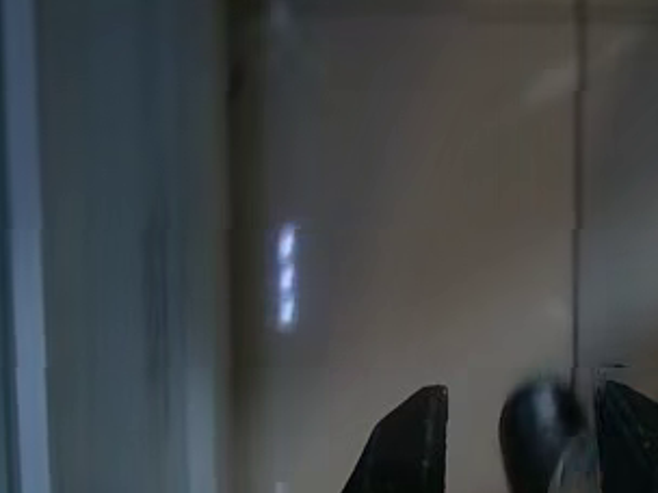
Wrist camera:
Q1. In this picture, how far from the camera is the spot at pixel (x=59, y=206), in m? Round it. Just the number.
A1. 0.36

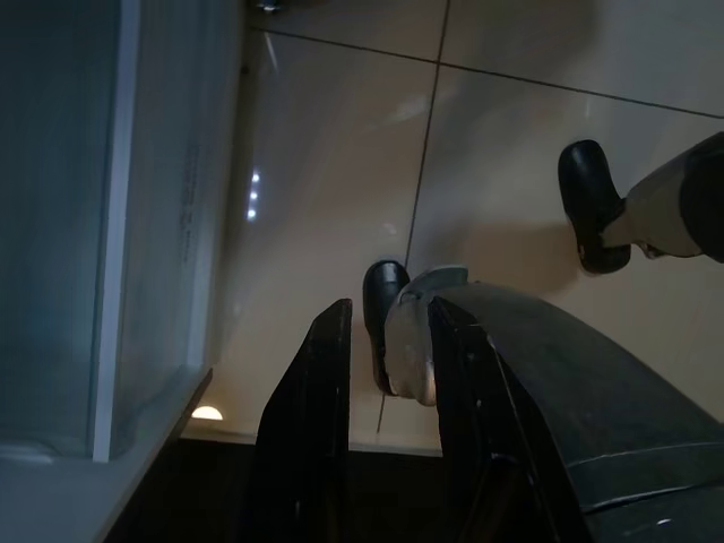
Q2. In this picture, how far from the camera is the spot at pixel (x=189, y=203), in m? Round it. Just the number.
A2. 0.45

